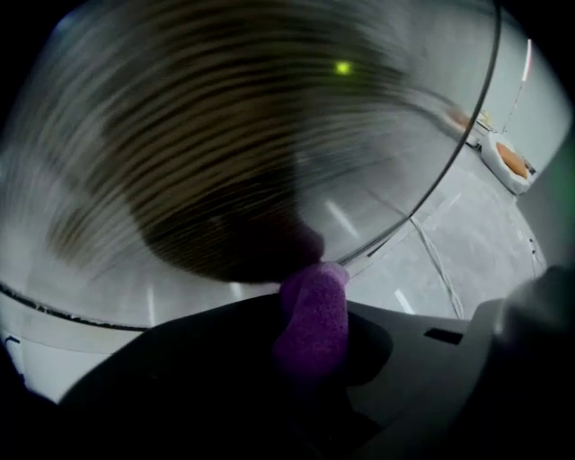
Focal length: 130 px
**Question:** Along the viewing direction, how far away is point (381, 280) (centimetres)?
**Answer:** 35.3cm.

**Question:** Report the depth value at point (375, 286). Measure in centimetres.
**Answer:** 34.9cm.

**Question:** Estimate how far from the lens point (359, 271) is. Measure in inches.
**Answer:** 14.4in.

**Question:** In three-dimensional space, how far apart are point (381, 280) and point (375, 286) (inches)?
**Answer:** 1.1in.

